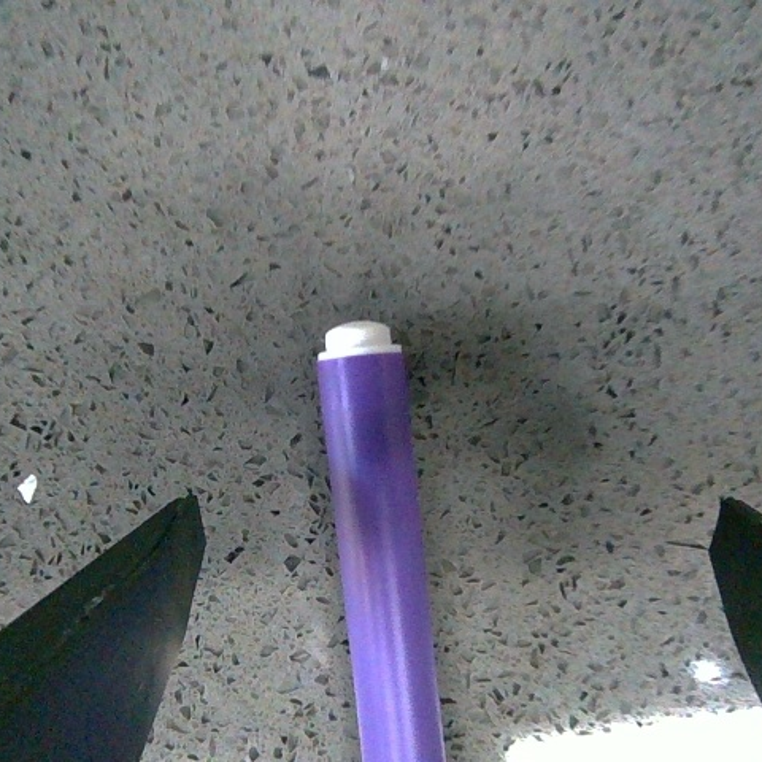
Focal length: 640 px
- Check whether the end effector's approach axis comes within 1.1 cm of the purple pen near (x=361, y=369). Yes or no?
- No.
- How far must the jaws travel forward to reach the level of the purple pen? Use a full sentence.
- Along where the gripper points, the separation between its tips and the purple pen is 1.7 cm.
